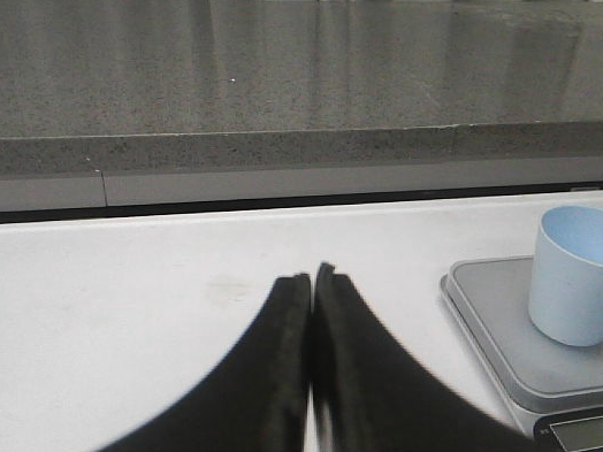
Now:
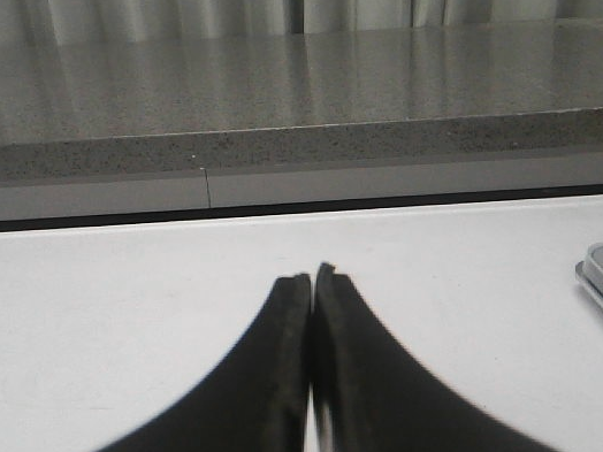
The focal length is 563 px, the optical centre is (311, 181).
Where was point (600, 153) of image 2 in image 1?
[473, 162]
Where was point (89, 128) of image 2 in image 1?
out of view
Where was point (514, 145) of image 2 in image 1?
[400, 155]
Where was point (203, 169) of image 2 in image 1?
[98, 171]
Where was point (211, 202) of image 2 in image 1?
[105, 201]
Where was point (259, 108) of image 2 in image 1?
[158, 106]
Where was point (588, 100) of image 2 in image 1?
[466, 115]
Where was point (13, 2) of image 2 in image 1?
out of view
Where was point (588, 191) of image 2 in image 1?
[462, 193]
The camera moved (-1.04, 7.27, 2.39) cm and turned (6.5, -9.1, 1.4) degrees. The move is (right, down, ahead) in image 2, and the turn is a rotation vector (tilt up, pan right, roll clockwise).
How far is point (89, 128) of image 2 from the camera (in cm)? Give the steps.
Same point in image 1: out of view, so can't triangulate
Depth ≈ 58.6 cm
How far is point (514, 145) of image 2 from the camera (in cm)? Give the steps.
Same point in image 1: (400, 155)
Lens distortion: small
With the camera's turn undone = (400, 155) rotated by (-6.5, 9.1, -1.4) degrees = (495, 216)
Disparity in y = 216 - 145 = 71 px
Pixels from centre = 216 - 181 = 35 px
Depth = (focal length * move down - pixels from centre * move ahead) / disparity = (563 * 7.27 - 35 * 2.39) / 71 = (4093.01 - 83.65) / 71 = 4009.36 / 71 = 56.5 cm
